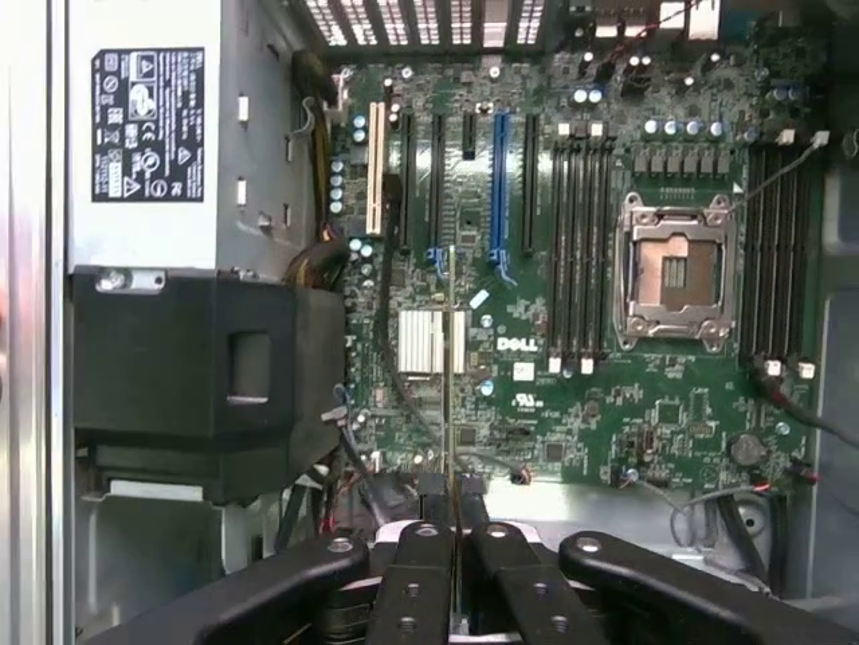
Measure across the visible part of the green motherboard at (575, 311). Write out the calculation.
Physical span ≈ 28.6 cm
Endpoints: (574, 482), (577, 52)
Apparent span = √((577 − 574)² + (482 − 52)²) = 430 px
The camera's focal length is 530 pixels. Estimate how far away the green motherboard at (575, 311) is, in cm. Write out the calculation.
Distance from the camera = focal length × physical span ÷ apparent span = 530 × 28.6 ÷ 430 = 35.3 cm
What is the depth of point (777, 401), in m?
0.315
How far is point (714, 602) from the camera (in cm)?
8.1
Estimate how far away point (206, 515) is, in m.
0.369
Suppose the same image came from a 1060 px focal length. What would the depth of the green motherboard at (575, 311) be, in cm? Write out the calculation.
Distance from the camera = focal length × physical span ÷ apparent span = 1060 × 28.6 ÷ 430 = 70.5 cm
